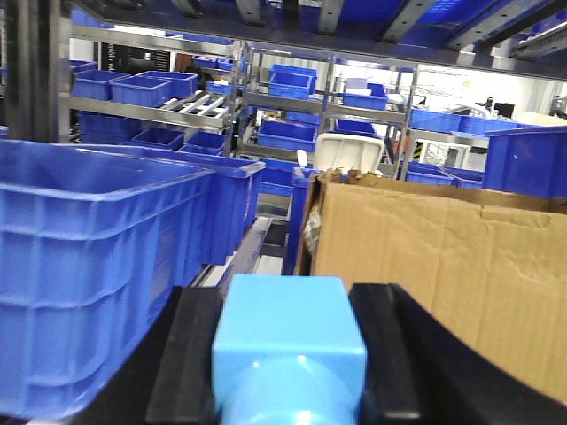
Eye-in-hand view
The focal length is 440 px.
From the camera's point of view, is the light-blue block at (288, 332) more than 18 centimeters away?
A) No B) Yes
A
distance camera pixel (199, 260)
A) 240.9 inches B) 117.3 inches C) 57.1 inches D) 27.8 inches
D
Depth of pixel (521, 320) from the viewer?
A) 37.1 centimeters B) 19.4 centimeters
A
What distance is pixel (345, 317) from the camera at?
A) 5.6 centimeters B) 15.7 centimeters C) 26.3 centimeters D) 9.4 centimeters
D
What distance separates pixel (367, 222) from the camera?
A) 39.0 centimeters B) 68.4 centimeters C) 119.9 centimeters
A
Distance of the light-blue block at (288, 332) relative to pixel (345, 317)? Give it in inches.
0.6 inches.
